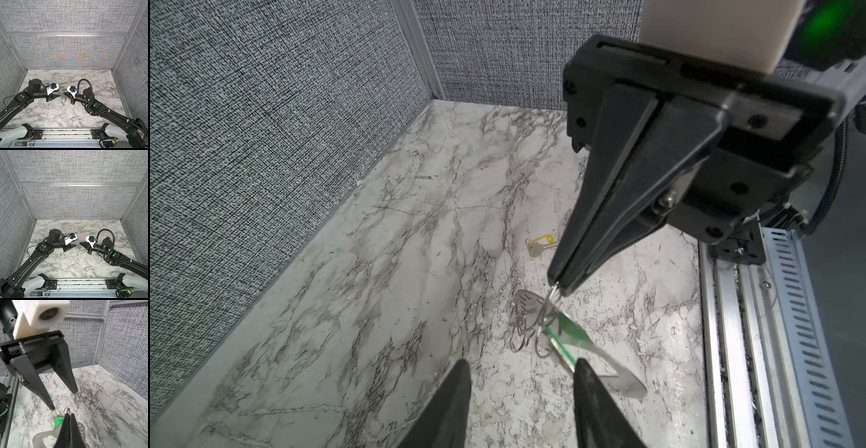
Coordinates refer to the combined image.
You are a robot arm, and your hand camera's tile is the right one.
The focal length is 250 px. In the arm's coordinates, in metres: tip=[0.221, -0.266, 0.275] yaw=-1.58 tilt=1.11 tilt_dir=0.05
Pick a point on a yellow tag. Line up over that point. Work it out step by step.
Yellow tag: pixel (549, 239)
Spot straight below the gripper: (542, 414)
Error right in the image ≈ 0.030 m
Error up in the image ≈ 0.236 m
Image right, in the arm's axes = (cos(yaw), sin(yaw)) = (cos(-1.58), sin(-1.58)) = (-0.009, -1.000)
Image up, in the arm's axes = (-sin(yaw), cos(yaw)) = (1.000, -0.009)
Move = error right * image right + error up * image up = 0.030 * (-0.009, -1.000) + 0.236 * (1.000, -0.009) = (0.236, -0.032) m
Target = tip + move = (0.221, -0.266) + (0.236, -0.032) = (0.457, -0.298) m
Distance to move = sqrt(0.236^2 + (-0.032)^2) = 0.238 m
Lined up before moving (within 0.02 m)? 0.238 >= 0.02, so no
